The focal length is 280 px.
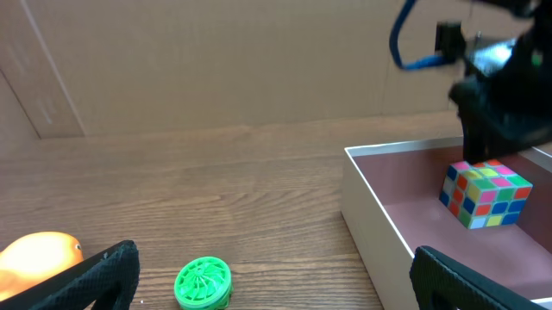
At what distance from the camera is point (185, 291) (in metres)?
0.240

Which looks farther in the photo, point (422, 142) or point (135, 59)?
point (135, 59)

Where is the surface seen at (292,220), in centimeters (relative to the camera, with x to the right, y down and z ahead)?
(1.9, 8.0, 34.5)

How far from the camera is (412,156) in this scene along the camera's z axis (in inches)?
12.51

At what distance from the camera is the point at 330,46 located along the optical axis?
530mm

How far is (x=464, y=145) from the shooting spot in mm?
288

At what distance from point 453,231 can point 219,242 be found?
0.265m

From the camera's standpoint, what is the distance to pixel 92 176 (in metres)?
0.461

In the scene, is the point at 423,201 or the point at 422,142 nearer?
the point at 422,142

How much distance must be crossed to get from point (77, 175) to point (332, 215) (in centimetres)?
42.4

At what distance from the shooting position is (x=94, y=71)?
0.535m

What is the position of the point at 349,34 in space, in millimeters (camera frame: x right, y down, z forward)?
(136, -227, 521)

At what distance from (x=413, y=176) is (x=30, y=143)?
2.407 ft

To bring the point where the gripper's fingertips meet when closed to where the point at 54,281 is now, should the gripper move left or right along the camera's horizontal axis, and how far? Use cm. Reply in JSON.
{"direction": "left", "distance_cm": 5.1}

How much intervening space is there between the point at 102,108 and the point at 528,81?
0.659 meters

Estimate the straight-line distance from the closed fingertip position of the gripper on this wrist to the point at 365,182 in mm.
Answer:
178

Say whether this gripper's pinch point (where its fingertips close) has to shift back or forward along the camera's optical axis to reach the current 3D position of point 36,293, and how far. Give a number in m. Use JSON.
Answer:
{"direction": "back", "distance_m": 0.036}

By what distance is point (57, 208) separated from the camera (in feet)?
1.285

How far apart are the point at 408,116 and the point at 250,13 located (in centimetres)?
38.0

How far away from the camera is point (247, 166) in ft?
1.506

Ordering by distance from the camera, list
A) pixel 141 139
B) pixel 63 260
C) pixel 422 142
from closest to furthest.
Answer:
1. pixel 63 260
2. pixel 422 142
3. pixel 141 139

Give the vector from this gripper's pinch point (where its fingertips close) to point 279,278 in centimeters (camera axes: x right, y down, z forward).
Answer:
(0.4, 8.7, 18.0)

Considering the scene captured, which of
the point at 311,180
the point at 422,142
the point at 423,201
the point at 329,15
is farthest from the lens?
the point at 329,15

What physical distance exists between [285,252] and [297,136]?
0.920 ft

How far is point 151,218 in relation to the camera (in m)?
0.363

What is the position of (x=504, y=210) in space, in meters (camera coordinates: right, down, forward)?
(0.249, 0.060, 0.302)

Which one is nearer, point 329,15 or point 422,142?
point 422,142
